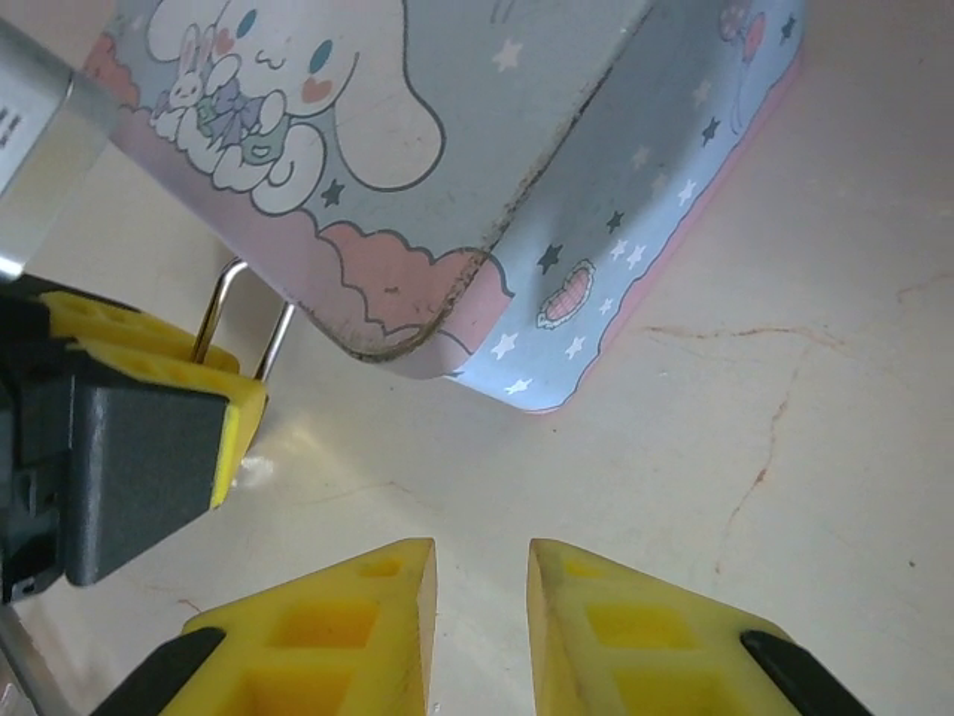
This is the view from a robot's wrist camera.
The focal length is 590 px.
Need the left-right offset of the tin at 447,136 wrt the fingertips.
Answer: 0.7 cm to the left
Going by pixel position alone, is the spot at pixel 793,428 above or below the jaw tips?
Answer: above
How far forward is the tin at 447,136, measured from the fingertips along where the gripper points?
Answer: 4.4 cm
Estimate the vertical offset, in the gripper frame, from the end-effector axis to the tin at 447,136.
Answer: 6.0 cm up
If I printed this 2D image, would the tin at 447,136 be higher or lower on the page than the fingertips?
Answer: higher
